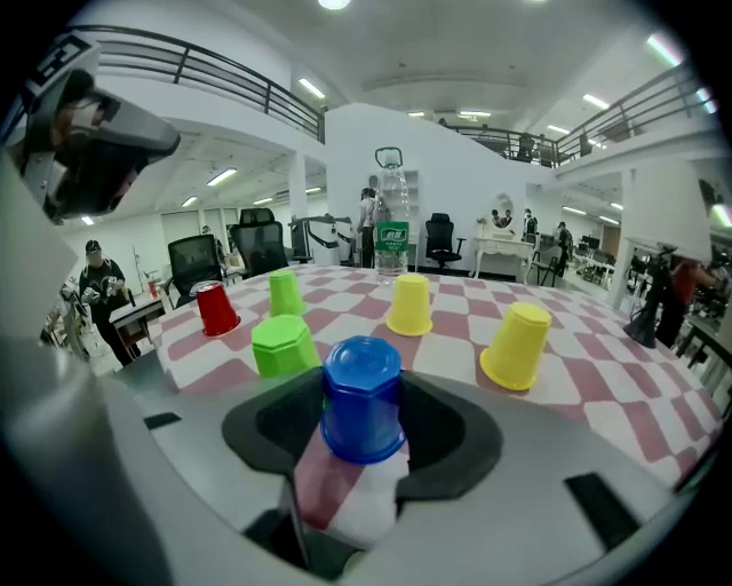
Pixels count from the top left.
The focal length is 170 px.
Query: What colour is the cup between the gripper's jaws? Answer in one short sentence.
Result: The cup between the jaws is blue.
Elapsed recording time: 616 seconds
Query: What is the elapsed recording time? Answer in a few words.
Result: 616 seconds
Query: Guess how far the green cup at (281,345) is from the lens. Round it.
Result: 0.1 meters
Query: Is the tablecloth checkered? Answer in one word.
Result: Yes
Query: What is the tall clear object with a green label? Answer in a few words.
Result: A plastic bottle.
